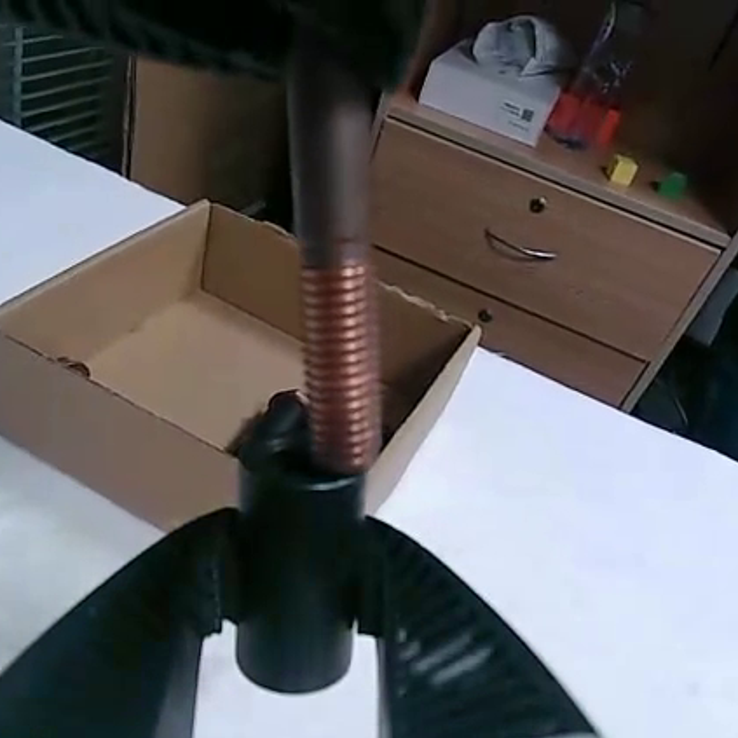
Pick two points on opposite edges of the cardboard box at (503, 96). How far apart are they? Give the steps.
True size ≈ 19.0 cm
Opposite edges: (430, 71), (548, 112)
Size in the image = sqrt((548 - 430)^2 + (112 - 71)^2) = 125 px
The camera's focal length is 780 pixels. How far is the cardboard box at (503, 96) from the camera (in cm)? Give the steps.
Depth = focal length * true size / size in the image = 780 * 19.0 / 125 = 118.6 cm
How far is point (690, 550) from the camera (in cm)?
38.3
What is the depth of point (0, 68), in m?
1.065
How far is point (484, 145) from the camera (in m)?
1.173
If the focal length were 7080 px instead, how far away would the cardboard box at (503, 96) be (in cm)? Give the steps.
Depth = focal length * true size / size in the image = 7080 * 19.0 / 125 = 1076.2 cm
